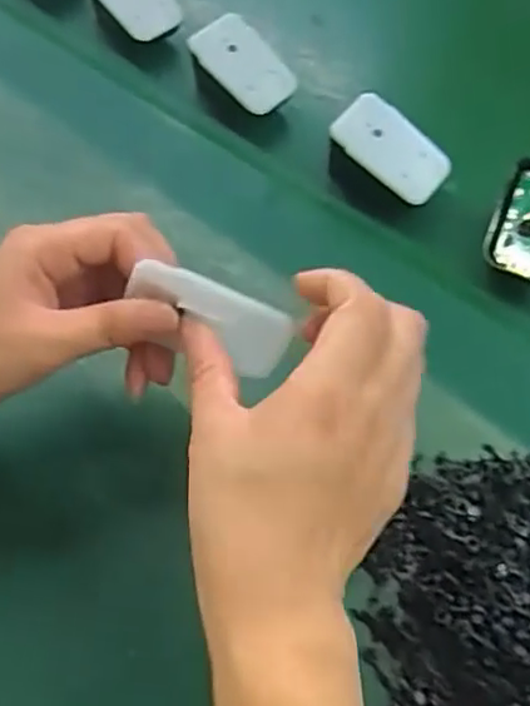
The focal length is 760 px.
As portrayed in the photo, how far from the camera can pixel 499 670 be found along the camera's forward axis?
13.08 inches

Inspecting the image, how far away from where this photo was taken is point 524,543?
361 millimetres

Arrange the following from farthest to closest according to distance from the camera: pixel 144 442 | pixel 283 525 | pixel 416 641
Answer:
pixel 144 442 → pixel 416 641 → pixel 283 525

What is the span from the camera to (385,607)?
0.350m

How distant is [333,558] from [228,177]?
0.263 metres

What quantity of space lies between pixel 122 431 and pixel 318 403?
15.3 centimetres

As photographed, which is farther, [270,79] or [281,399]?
[270,79]

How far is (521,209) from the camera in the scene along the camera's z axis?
42.3 centimetres

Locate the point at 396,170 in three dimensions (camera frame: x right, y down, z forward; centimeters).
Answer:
(7.6, -10.6, 43.4)

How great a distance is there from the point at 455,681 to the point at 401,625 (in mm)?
28

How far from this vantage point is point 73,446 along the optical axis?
379 millimetres

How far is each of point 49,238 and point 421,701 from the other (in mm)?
241

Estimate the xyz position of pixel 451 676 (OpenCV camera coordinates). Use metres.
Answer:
(0.075, 0.130, 0.333)

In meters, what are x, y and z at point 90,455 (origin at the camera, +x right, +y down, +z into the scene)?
(-0.087, 0.050, 0.378)

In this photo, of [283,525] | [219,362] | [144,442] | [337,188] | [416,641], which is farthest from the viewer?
[337,188]

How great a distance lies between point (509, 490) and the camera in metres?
0.371

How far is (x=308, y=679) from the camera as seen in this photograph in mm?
248

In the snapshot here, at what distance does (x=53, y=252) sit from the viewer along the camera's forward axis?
0.966 ft

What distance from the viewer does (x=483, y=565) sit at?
35.2 centimetres

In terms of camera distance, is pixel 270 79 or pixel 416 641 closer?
pixel 416 641

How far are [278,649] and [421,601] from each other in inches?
4.68

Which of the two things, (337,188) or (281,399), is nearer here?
(281,399)

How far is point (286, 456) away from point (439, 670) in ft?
0.450
